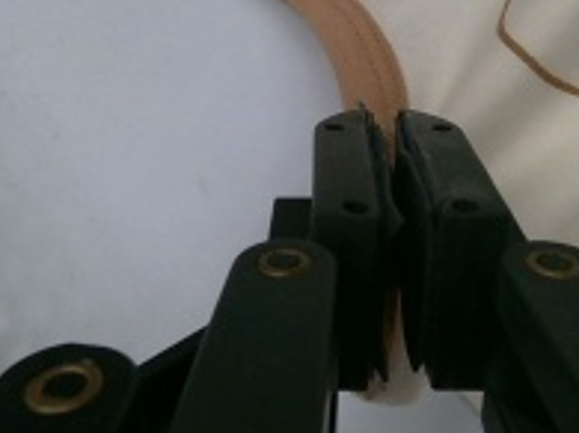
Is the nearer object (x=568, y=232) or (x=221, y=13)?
(x=568, y=232)

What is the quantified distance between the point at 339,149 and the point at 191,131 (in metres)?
0.081

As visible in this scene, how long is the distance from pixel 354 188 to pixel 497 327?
0.026 m

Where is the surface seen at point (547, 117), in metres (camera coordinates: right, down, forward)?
(0.051, -0.019, 0.122)

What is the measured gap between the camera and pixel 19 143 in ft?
0.631

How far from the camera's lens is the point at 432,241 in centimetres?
7.9

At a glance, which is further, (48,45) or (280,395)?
(48,45)

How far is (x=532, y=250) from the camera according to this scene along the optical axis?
7.5 cm

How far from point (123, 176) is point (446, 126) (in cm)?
10.2

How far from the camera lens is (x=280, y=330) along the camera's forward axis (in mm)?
65

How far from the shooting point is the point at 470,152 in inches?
3.64

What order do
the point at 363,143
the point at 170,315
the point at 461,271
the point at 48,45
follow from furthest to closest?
the point at 48,45 > the point at 170,315 > the point at 363,143 > the point at 461,271

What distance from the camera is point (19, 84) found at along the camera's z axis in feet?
0.647

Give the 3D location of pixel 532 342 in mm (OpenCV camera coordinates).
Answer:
(25, 13, 65)

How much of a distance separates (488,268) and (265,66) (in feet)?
0.341

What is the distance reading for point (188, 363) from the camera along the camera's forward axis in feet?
0.241

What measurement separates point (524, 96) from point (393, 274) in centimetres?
5.6

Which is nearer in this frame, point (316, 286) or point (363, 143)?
point (316, 286)

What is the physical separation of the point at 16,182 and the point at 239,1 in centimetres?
8.2

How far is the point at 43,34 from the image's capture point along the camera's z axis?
0.650 feet

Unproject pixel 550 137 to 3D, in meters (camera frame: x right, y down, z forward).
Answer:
(0.051, -0.015, 0.121)

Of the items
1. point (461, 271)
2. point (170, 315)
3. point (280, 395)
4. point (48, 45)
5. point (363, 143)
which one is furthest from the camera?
point (48, 45)

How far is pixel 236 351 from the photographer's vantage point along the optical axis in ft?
0.204
